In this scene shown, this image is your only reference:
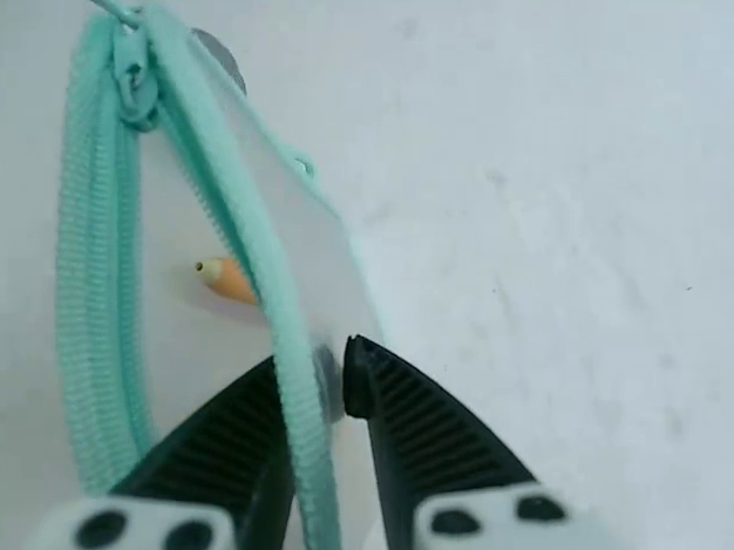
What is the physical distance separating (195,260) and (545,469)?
230 mm

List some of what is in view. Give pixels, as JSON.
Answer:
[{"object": "slider", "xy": [133, 65]}, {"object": "pouch", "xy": [296, 235]}]

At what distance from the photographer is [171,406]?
313 millimetres

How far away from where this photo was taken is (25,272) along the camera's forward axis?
1.096 feet

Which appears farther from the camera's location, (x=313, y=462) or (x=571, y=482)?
(x=571, y=482)

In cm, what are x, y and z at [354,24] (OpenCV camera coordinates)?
(-0.7, -14.9, 31.5)

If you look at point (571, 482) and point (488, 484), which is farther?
point (571, 482)

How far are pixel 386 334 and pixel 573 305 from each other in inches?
3.99

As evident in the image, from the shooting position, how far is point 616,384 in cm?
27.5

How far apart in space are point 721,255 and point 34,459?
1.324ft

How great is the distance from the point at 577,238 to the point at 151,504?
25.6cm

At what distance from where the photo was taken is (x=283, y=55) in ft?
1.052

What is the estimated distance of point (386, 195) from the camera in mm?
302

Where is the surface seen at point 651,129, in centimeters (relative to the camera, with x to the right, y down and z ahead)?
(15.2, -7.8, 28.3)

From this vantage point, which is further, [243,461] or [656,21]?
[656,21]

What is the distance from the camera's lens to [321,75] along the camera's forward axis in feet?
1.035

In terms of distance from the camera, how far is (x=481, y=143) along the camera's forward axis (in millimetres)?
296

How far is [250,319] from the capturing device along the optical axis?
312mm
